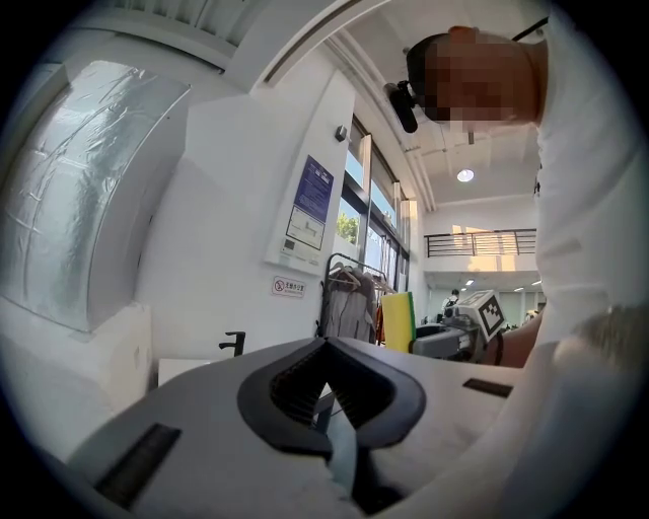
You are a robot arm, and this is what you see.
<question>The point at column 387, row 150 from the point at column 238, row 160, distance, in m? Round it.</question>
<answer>roughly 4.1 m</answer>
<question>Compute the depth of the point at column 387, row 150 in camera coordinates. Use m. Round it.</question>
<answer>roughly 3.3 m</answer>
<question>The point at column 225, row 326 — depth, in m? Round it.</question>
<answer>roughly 0.7 m</answer>
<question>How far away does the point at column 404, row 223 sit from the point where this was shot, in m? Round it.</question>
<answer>roughly 4.3 m</answer>
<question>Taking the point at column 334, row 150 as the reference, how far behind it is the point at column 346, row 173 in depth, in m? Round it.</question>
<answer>roughly 0.6 m</answer>
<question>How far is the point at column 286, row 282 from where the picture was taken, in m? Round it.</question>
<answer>roughly 1.0 m</answer>
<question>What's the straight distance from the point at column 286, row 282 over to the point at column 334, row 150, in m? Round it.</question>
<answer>roughly 1.3 m</answer>
